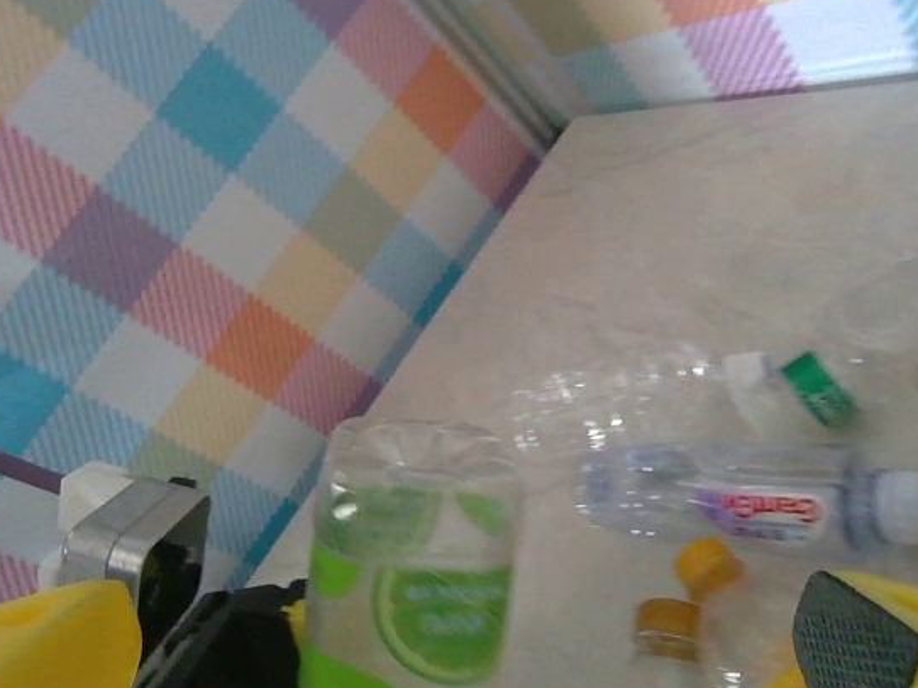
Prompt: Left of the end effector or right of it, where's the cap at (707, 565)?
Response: The cap at (707, 565)? right.

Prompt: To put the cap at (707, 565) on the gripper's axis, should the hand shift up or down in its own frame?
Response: Shift down.

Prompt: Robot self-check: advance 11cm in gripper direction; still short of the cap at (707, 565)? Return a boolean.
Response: True

